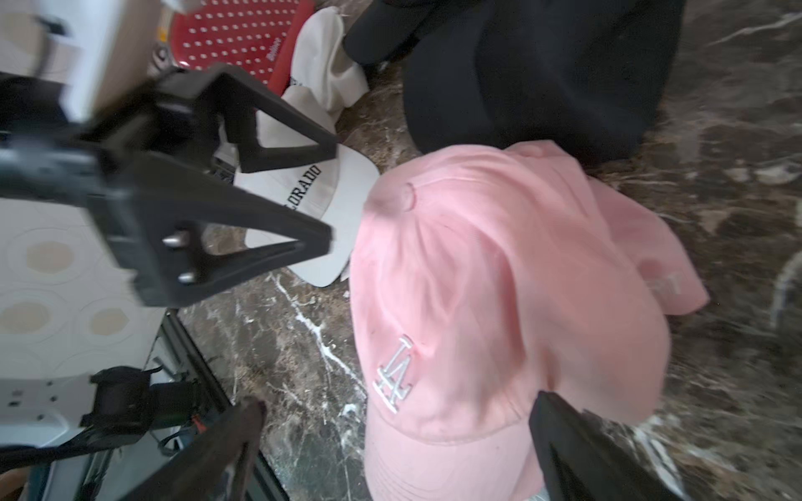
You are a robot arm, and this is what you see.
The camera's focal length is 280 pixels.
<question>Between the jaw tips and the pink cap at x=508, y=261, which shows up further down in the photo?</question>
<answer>In the photo, the jaw tips appear further down.</answer>
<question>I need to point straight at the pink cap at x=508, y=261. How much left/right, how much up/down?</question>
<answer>45mm to the right and 30mm up, then it's aligned.</answer>
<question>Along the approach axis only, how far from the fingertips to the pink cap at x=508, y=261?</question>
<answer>Still 41mm.</answer>
